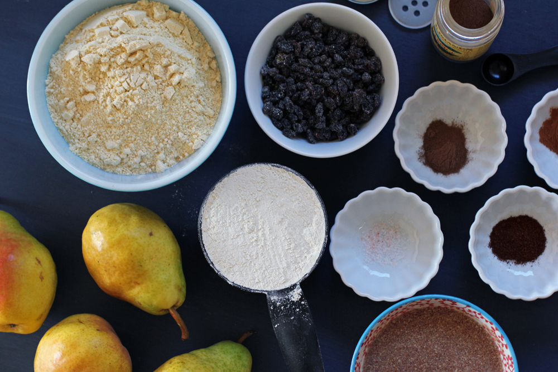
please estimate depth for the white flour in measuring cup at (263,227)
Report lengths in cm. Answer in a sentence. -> It's roughly 36.3 centimeters from the lens.
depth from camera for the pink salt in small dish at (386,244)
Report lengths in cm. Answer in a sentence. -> That's 39.6 centimeters.
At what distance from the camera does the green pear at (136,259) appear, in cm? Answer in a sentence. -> It's 33.9 centimeters away.
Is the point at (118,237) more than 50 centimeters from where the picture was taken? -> No.
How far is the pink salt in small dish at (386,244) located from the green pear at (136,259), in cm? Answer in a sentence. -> It comes to 18.1 centimeters.
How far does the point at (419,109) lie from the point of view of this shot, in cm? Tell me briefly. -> Maybe 39.1 centimeters.
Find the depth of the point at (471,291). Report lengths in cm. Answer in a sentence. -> It's 39.0 centimeters away.
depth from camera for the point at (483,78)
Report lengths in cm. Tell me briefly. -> Roughly 39.2 centimeters from the viewpoint.
